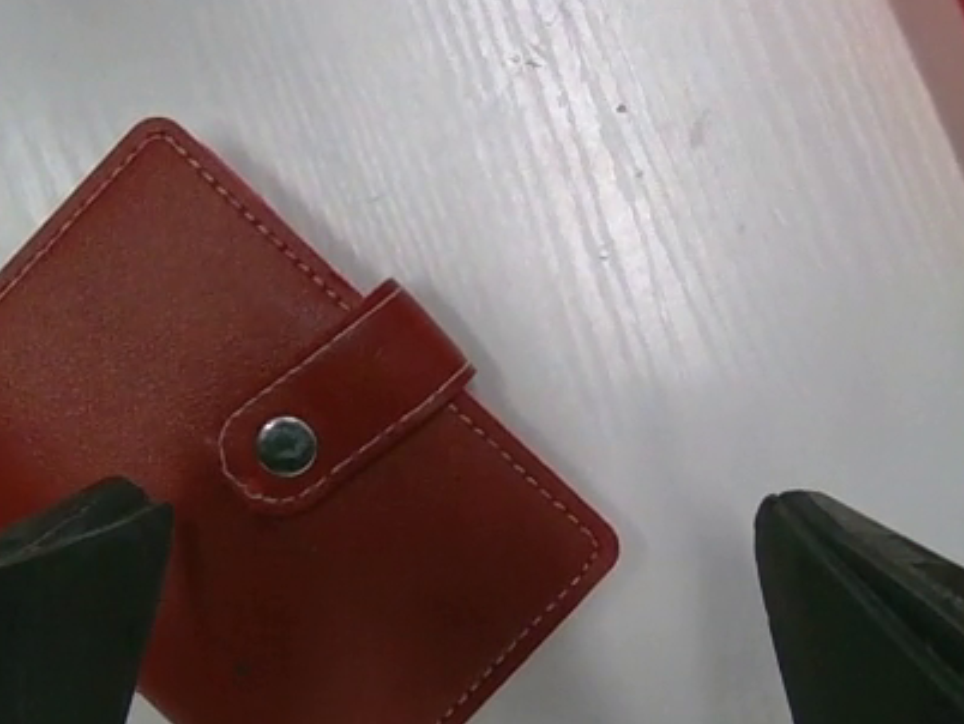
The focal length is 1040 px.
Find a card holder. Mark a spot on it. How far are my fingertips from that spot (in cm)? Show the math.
Where the fingertips would meet: at (456, 511), depth ≈ 14.9 cm
Card holder: at (233, 499), depth ≈ 16.6 cm
Forward = object depth - fingertip depth = 16.6 - 14.9 = 1.7 cm
Right of the fingertips ≈ -3.6 cm
Down from the fingertips ≈ 0.0 cm
Total distance = sqrt(forward^2 + right^2 + down^2) = sqrt(1.7^2 + (-3.6)^2 + 0.0^2) = 4.0 cm
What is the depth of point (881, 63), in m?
0.180
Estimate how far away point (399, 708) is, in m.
0.169
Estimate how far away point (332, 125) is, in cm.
18.2
